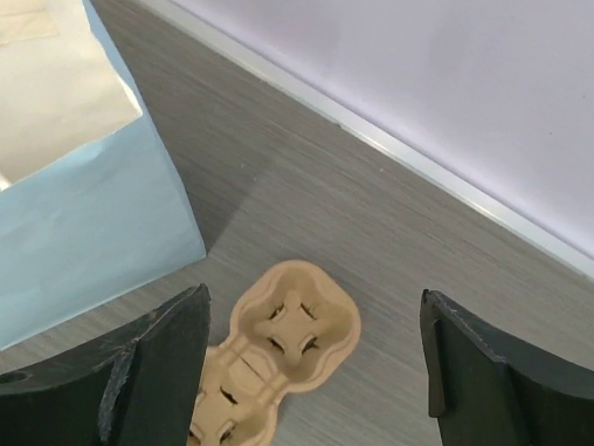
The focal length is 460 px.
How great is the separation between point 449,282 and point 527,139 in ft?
0.556

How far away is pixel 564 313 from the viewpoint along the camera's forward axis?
497 mm

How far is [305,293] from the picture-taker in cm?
44.2

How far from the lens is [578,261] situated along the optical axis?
0.522 meters

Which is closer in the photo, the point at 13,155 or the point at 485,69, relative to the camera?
the point at 13,155

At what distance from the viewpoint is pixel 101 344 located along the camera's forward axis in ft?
0.314

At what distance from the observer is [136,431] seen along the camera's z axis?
0.297ft

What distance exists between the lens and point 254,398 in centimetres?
39.1

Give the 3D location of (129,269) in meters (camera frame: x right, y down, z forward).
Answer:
(-0.147, 0.041, 0.407)

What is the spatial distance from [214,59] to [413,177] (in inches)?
10.90

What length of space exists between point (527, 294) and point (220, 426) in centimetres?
35.9

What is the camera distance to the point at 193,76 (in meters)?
0.553

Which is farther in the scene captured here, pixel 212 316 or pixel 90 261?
pixel 212 316

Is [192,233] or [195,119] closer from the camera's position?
[192,233]

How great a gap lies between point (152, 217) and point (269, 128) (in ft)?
0.790

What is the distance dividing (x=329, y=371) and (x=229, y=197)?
21.9 centimetres

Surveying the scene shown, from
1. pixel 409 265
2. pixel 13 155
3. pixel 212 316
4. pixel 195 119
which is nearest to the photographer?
pixel 13 155

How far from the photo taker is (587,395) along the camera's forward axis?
6.0 centimetres

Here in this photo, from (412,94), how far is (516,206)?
0.612 ft

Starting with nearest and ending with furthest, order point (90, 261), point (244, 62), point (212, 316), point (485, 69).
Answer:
point (90, 261)
point (485, 69)
point (212, 316)
point (244, 62)

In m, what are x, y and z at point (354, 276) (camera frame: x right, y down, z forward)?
(0.063, 0.058, 0.491)

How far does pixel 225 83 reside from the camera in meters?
0.554

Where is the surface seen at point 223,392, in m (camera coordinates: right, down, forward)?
(-0.068, 0.158, 0.422)
